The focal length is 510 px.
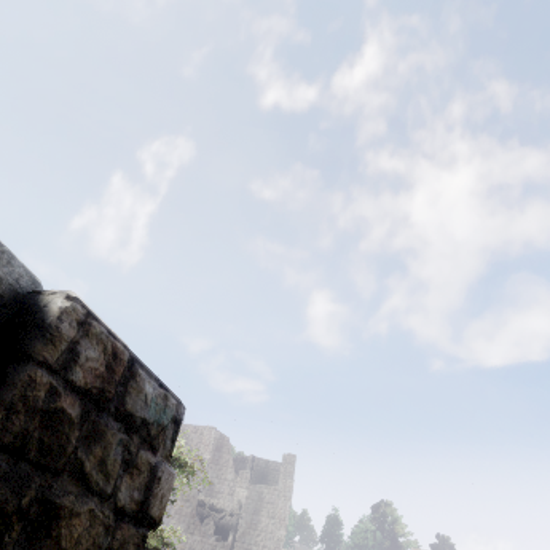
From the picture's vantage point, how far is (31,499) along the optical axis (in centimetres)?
196

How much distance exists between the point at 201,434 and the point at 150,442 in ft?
206

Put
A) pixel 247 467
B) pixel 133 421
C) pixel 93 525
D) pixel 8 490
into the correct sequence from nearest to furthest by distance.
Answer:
pixel 8 490
pixel 93 525
pixel 133 421
pixel 247 467

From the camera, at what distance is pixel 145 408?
272 centimetres

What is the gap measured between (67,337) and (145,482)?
1040mm

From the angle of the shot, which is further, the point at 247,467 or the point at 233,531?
the point at 247,467

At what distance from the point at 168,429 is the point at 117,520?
56 cm

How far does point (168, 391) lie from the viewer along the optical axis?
2936 millimetres

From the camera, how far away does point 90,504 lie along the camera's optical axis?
230cm

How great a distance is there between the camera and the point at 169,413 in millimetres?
2957

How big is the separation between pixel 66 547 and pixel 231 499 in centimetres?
6144

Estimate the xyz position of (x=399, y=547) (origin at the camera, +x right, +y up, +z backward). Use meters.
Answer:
(16.50, -36.80, -72.81)

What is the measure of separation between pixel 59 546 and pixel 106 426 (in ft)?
1.63

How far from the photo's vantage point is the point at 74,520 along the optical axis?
220 centimetres

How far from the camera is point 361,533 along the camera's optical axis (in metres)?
71.9

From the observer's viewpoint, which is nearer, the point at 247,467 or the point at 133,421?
the point at 133,421

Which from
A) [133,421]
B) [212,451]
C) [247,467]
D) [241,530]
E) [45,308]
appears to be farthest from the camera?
[247,467]

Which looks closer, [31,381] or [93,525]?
[31,381]

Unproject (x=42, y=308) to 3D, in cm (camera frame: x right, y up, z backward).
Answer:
(-101, -14, -215)

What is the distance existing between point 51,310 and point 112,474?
878mm

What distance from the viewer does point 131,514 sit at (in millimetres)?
2608

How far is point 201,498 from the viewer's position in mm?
54742

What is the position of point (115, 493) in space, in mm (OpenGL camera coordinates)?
(-776, -1047, -2476)
